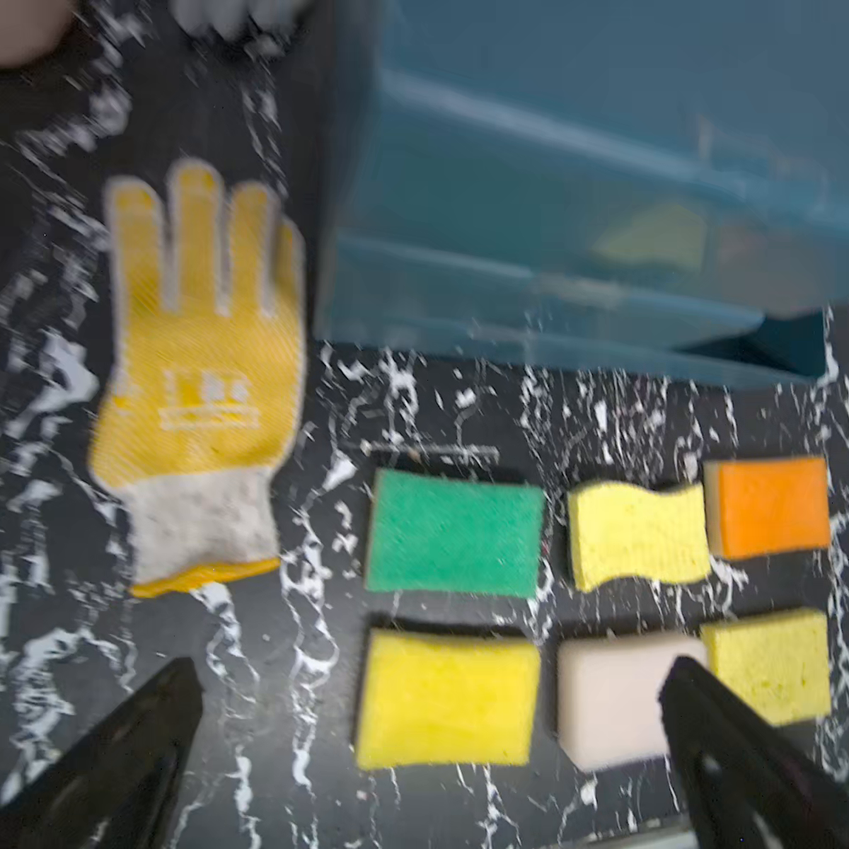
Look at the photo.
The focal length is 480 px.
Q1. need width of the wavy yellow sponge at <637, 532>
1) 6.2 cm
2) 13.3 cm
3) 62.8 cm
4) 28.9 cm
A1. 1

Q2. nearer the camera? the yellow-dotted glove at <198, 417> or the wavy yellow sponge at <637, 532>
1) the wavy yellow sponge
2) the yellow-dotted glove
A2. 2

